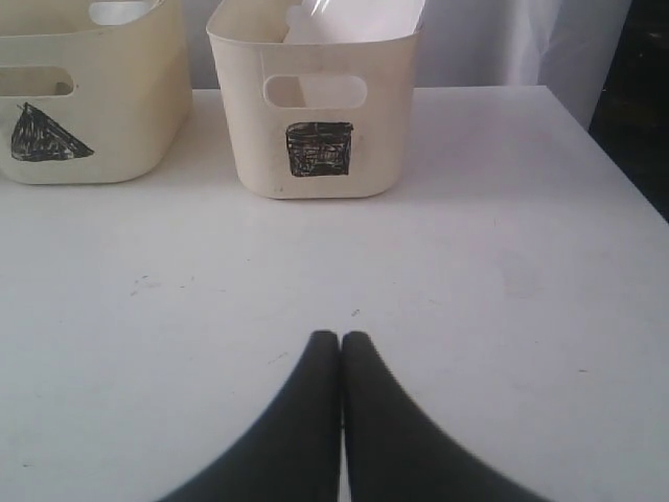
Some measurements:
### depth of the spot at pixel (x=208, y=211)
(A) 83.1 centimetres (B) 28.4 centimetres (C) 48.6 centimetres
(C)

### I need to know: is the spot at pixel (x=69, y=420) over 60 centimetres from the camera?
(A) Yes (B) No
(B)

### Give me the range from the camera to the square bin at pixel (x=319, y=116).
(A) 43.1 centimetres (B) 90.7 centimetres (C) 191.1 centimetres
(A)

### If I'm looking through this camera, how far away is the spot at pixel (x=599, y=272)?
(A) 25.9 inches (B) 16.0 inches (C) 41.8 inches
(B)

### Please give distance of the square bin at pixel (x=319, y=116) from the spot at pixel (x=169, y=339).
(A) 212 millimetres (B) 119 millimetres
(A)

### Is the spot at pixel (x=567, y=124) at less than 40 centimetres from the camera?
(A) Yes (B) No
(B)

